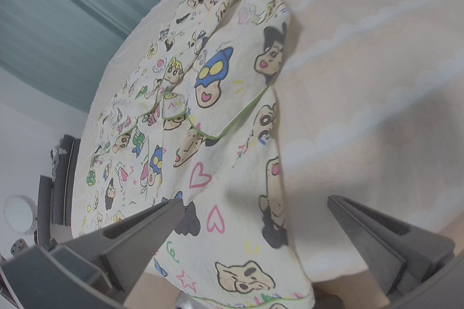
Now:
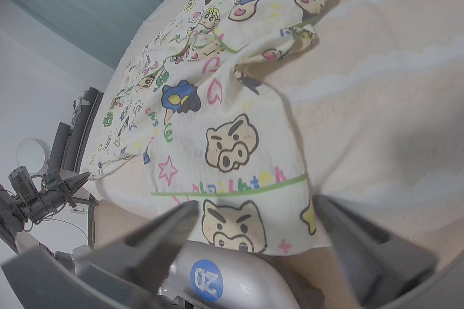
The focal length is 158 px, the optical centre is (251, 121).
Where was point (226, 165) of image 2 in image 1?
moved
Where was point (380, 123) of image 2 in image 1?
[345, 182]
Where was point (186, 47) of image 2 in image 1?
[155, 105]
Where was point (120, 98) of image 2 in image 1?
[99, 156]
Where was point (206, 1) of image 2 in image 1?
[168, 48]
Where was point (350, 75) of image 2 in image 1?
[315, 139]
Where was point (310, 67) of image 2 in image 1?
[277, 133]
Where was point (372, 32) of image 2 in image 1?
[331, 86]
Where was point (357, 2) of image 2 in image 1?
[314, 48]
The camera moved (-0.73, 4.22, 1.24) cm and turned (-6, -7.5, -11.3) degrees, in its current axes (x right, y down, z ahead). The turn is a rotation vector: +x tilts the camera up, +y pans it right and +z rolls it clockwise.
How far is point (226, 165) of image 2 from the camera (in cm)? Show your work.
In image 1: it moved, so can't triangulate
Depth by eye ≈ 10.4 cm
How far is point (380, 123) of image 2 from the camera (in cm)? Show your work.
In image 1: (345, 182)
Lens distortion: too large to triangulate
Depth by eye ≈ 7.3 cm
